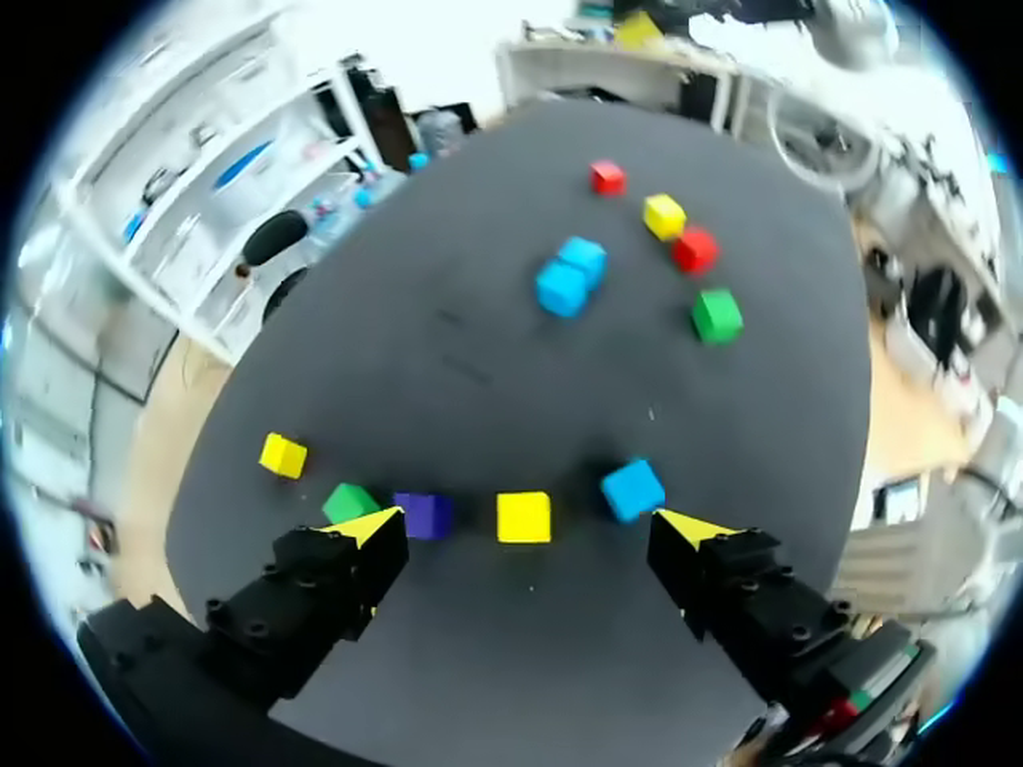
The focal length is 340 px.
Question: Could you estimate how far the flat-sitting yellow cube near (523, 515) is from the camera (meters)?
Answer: 0.194 m

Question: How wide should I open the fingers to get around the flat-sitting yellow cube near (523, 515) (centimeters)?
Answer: 3.2 cm

